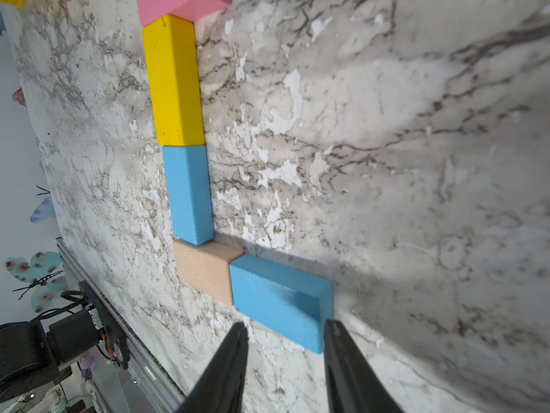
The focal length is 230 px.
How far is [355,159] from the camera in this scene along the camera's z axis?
0.293ft

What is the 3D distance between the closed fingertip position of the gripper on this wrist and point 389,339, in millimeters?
46

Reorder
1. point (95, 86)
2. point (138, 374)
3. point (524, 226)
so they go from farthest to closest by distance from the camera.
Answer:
point (138, 374), point (95, 86), point (524, 226)

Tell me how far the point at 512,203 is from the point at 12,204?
2.659ft

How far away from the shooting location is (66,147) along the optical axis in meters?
0.350

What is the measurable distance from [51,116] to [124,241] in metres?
0.252

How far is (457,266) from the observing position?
0.249 feet

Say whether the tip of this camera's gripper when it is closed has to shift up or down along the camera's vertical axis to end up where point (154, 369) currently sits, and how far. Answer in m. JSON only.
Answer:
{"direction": "down", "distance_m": 0.152}

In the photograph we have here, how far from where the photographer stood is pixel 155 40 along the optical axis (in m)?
0.126

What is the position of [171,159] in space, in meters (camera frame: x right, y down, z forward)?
(-0.064, -0.027, 0.144)

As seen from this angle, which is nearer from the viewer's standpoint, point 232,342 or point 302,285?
point 232,342

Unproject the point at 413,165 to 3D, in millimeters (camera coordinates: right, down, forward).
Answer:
(47, -13, 77)

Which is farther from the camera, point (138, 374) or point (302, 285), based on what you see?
point (138, 374)

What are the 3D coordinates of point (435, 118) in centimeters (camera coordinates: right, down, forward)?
(5.0, -2.6, 7.1)

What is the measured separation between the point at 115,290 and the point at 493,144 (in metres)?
0.447

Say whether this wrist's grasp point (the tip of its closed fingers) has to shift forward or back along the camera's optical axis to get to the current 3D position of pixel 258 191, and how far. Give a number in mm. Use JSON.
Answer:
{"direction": "forward", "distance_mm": 30}

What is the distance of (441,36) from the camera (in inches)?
2.59

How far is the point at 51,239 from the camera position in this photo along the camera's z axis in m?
0.599

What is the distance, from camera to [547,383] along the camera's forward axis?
0.223 ft

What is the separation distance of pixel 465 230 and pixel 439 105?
0.123 ft

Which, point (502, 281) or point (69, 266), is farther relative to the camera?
point (69, 266)

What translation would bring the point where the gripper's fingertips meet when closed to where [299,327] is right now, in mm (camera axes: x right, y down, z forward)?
(8, 2, 11)

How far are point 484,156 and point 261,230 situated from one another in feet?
0.320

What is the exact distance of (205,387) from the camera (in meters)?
0.064

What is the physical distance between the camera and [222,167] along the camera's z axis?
139 millimetres

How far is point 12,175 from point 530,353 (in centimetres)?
80.9

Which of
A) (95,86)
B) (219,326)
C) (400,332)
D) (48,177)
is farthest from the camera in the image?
(48,177)
